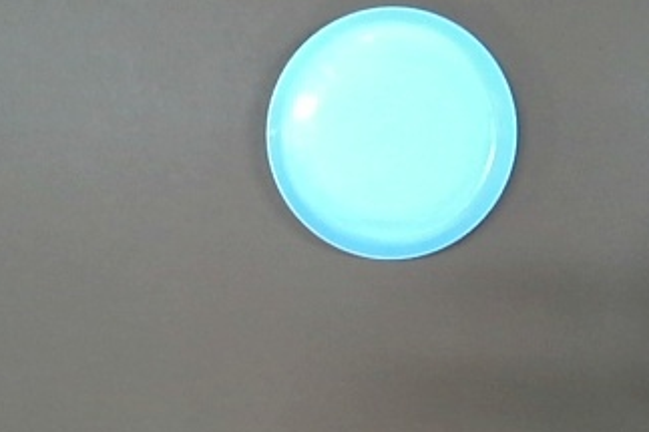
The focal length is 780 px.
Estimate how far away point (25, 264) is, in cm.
61.3
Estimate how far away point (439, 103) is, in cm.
58.7
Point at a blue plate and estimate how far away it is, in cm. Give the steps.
Position in the image: (392, 109)
Opposite edges: (391, 9), (391, 258)
Span in pixels = 258 - 9 = 249 px
Physical span: about 18.5 cm
Depth = focal length * physical span / span in pixels = 780 * 18.5 / 249 = 58.0 cm
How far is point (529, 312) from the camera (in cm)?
61.2
